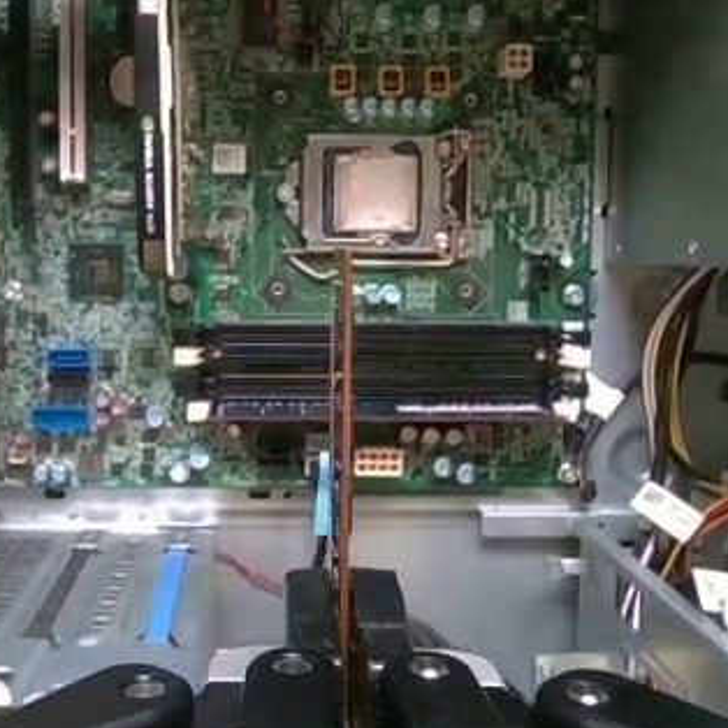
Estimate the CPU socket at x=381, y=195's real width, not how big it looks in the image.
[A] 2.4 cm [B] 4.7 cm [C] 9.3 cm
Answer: [B] 4.7 cm
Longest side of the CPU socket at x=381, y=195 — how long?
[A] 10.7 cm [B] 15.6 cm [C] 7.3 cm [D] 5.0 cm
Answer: [C] 7.3 cm
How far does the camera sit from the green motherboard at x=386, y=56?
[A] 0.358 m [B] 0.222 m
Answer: [A] 0.358 m
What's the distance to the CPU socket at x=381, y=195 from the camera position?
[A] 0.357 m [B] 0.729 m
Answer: [A] 0.357 m
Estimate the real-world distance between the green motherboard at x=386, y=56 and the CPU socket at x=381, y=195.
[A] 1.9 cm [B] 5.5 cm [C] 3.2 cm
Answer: [B] 5.5 cm
